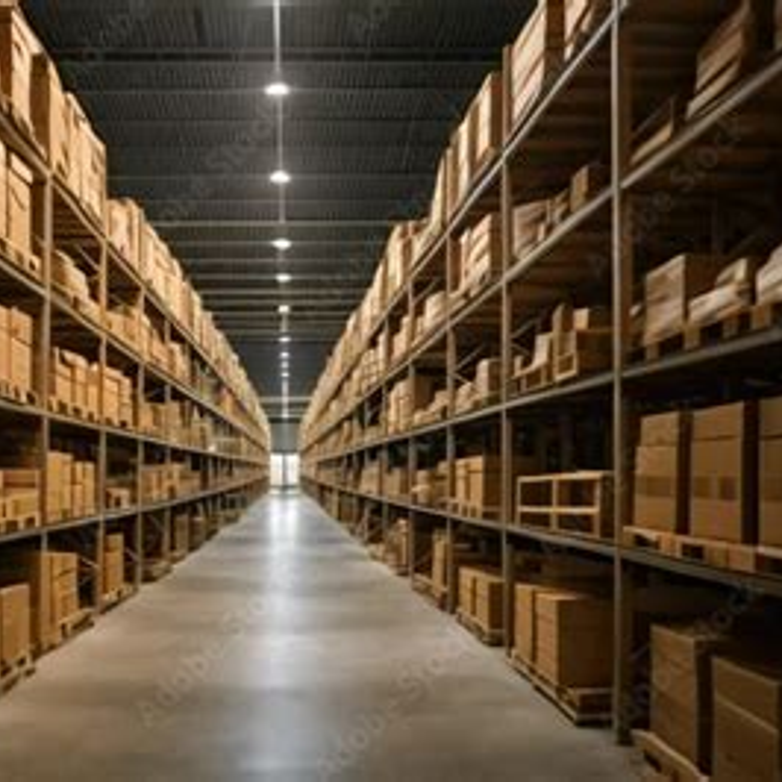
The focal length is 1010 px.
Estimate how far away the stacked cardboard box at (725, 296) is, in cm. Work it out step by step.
Opposite edges: (688, 326), (753, 260)
Real size ≈ 38.7 cm
Size in pixels = sqrt((753 - 688)^2 + (326 - 260)^2) = 93 px
Distance from the camera = focal length * real size / size in pixels = 1010 * 38.7 / 93 = 420.3 cm
